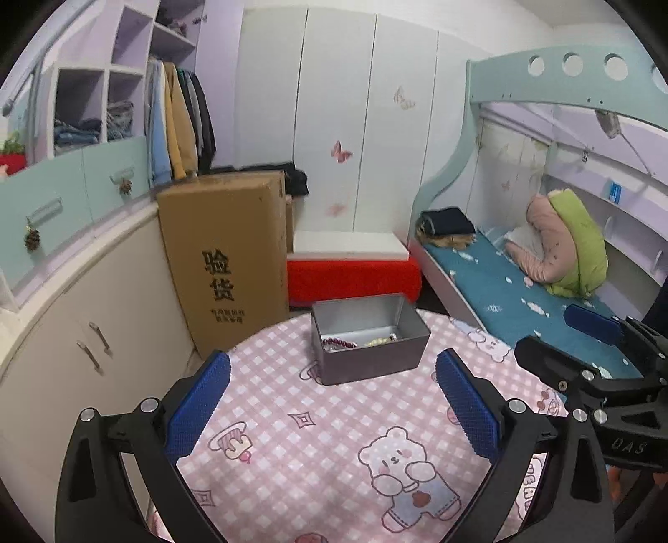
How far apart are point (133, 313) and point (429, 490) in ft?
2.899

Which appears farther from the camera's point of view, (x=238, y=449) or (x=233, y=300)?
(x=233, y=300)

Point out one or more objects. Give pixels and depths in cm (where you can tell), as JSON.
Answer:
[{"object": "red bench", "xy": [355, 277], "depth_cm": 140.1}, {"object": "tall cardboard box", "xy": [227, 259], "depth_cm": 87.4}, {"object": "open grey metal tin", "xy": [375, 363], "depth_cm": 31.3}, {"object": "blue mattress", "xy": [513, 292], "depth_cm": 106.0}, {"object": "pink checked bear cloth", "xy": [326, 450], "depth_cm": 23.9}, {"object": "dark red bead bracelet", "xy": [339, 344]}]

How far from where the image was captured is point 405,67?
1.095 m

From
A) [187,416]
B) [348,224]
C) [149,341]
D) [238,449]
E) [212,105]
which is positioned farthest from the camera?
[348,224]

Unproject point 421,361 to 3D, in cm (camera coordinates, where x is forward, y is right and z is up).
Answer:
(35.7, 12.8, -12.2)

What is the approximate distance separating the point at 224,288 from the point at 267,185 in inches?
17.16

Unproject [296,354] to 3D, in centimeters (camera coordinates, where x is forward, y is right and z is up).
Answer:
(36.1, -5.7, -10.8)

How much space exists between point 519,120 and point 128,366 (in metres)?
2.474

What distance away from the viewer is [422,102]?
1218 mm

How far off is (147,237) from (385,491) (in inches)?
37.39

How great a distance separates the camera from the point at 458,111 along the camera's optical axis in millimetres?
1242

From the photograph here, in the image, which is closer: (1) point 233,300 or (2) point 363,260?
(1) point 233,300

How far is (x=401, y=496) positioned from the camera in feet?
0.626

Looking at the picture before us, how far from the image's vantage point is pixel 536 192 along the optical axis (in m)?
1.532

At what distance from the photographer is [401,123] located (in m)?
1.295

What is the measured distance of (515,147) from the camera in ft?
4.421

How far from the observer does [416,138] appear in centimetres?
134.8
